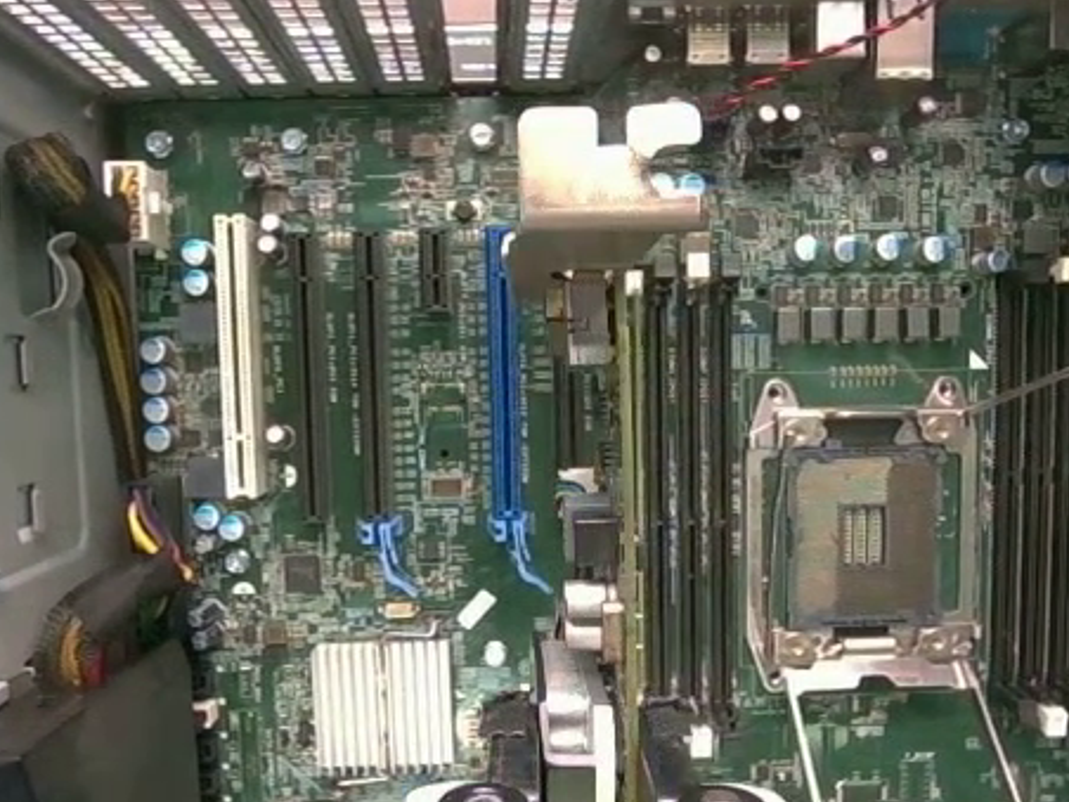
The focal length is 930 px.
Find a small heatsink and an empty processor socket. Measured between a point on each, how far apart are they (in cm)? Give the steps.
Small heatsink: pixel (384, 701), depth ≈ 29.6 cm
Empty processor socket: pixel (862, 538), depth ≈ 30.3 cm
Difference in the image plane ≈ 16.3 cm
Depth difference = 30.3 − 29.6 = 0.7 cm
Distance = √(difference in the image plane² + depth difference²) = √(16.3² + 0.7²) = 16.3 cm
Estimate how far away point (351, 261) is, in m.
0.292
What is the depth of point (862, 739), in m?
0.310
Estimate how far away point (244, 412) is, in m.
0.282
